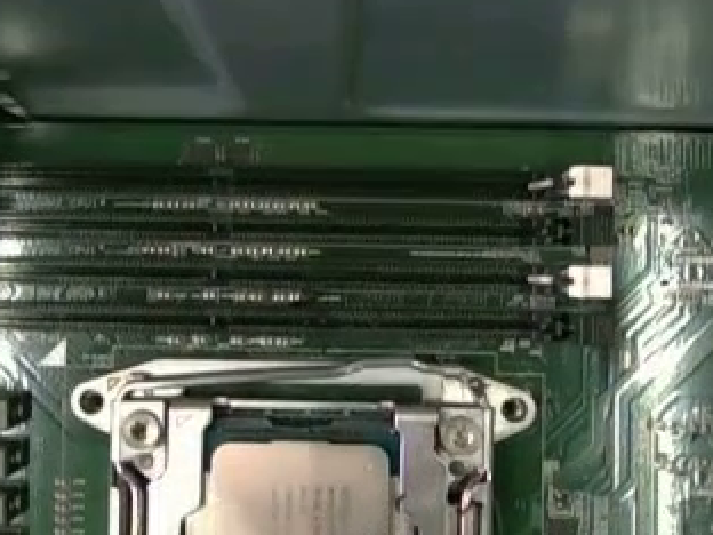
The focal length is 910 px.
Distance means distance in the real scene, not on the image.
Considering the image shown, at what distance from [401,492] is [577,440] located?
4.2 cm

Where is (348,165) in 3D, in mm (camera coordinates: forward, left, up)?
(202, 2, 23)

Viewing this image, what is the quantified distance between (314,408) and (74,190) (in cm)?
7.2

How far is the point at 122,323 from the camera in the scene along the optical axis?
20.1cm

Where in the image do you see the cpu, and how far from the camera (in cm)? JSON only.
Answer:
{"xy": [277, 517], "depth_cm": 19.5}

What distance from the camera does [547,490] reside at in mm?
205

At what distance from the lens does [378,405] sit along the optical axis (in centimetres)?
19.8

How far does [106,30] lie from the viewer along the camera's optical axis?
13.6 cm

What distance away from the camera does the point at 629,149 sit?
0.206 metres

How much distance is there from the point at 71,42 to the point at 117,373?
8.3 centimetres

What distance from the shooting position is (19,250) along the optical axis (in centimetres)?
19.9

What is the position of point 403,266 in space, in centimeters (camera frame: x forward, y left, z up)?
(20.2, -1.0, 0.0)

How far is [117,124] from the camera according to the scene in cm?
20.3

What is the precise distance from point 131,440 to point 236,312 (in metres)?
0.035

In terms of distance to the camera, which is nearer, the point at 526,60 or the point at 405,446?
the point at 526,60

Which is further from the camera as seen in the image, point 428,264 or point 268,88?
point 428,264

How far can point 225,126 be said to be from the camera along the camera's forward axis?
20.4 cm
